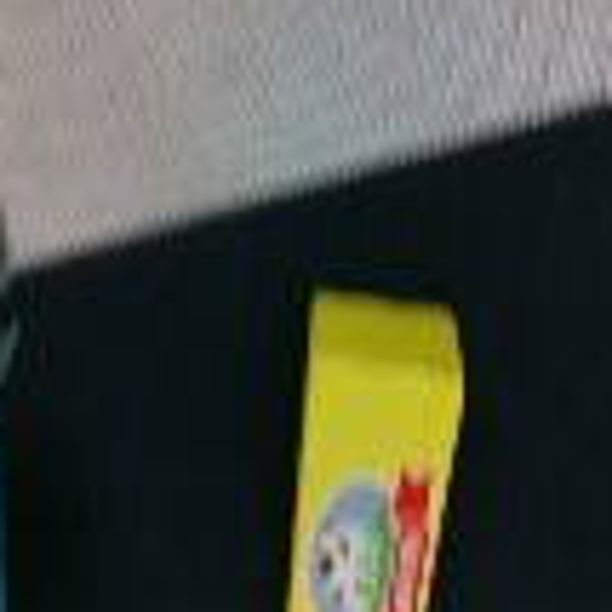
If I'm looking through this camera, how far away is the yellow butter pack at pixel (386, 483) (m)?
0.166 metres from the camera.
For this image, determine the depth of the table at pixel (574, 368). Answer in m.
0.175 metres or so.
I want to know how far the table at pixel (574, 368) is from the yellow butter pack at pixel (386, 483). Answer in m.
Looks like 0.053 metres.
